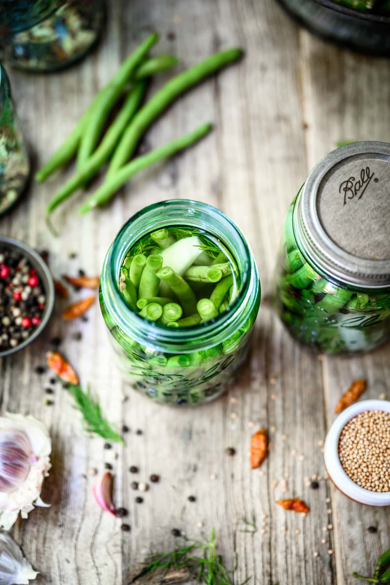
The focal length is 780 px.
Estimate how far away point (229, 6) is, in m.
0.54
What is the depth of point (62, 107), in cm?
52.3
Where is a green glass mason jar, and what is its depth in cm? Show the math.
Location: (180, 347)
Endpoints: (180, 403), (182, 199)
Apparent size = √((182 − 180)² + (403 − 199)²) = 204 px
Actual size ≈ 10.5 cm
Distance = focal length × actual size / apparent size = 780 × 10.5 / 204 = 40.1 cm
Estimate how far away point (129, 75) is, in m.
0.51
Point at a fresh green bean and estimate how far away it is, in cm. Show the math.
Location: (111, 100)
Endpoints: (77, 166), (154, 32)
Apparent size = √((154 − 77)² + (166 − 32)²) = 155 px
Actual size ≈ 9.9 cm
Distance = focal length × actual size / apparent size = 780 × 9.9 / 155 = 49.8 cm
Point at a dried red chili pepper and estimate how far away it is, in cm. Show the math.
Location: (258, 448)
Endpoints: (255, 468), (262, 429)
Apparent size = √((262 − 255)² + (468 − 429)²) = 40 px
Actual size ≈ 2.4 cm
Distance = focal length × actual size / apparent size = 780 × 2.4 / 40 = 46.8 cm
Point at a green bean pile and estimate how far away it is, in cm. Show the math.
Location: (126, 125)
Endpoints: (45, 216), (228, 49)
Apparent size = √((228 − 45)² + (216 − 49)²) = 248 px
Actual size ≈ 15.9 cm
Distance = focal length × actual size / apparent size = 780 × 15.9 / 248 = 50.0 cm
